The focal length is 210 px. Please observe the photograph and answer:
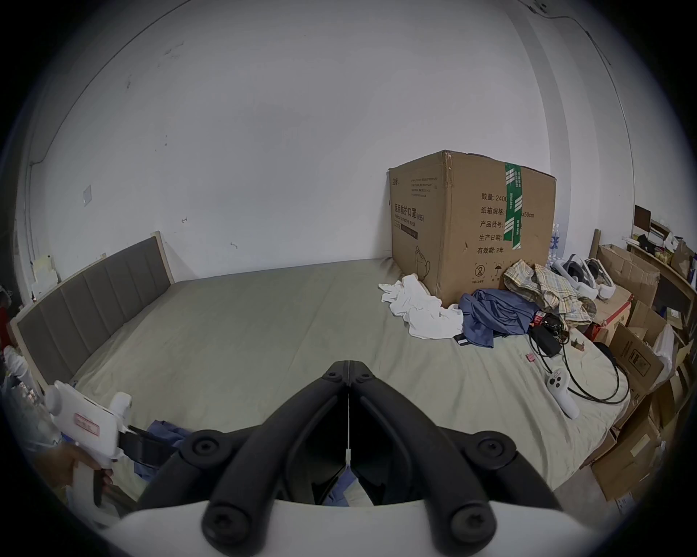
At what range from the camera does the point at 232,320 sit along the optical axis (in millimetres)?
666

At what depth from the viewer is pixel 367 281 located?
34.95 inches

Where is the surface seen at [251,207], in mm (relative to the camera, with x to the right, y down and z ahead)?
(-536, -398, 1024)

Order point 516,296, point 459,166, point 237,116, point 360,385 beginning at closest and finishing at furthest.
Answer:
point 360,385
point 459,166
point 516,296
point 237,116

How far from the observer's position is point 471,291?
1.977 ft

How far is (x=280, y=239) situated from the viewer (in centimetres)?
111.0

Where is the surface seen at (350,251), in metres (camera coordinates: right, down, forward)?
(0.015, -0.158, 1.169)

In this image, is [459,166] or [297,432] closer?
[297,432]

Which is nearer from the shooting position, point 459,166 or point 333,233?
point 459,166

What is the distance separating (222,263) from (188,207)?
0.428 metres

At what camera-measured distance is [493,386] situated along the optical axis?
341 mm

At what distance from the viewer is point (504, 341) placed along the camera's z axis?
457 mm

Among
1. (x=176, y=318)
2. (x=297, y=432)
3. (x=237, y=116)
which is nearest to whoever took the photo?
(x=297, y=432)

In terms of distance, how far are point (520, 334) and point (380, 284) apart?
21.54 inches

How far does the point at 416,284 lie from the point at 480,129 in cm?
110.9

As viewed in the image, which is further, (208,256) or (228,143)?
(208,256)

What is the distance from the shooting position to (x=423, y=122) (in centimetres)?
87.2

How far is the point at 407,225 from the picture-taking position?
2.719ft

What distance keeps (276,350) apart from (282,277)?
53.5cm

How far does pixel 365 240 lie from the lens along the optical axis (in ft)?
3.769

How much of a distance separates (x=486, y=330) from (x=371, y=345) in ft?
1.115

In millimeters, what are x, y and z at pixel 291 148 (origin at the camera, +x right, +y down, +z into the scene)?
(-295, -685, 913)

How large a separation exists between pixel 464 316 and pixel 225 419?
640 mm
